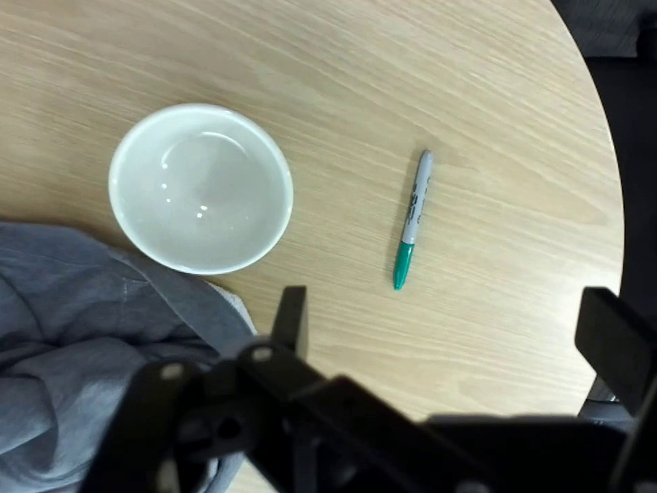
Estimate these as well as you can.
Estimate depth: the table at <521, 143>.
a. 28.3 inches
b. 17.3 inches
b. 17.3 inches
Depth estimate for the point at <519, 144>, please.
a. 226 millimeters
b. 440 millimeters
b. 440 millimeters
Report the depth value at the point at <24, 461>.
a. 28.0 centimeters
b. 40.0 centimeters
b. 40.0 centimeters
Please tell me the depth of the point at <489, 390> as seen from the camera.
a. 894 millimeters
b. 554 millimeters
b. 554 millimeters
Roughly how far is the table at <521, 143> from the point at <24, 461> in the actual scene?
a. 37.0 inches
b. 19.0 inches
b. 19.0 inches
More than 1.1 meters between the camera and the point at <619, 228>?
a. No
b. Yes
a. No
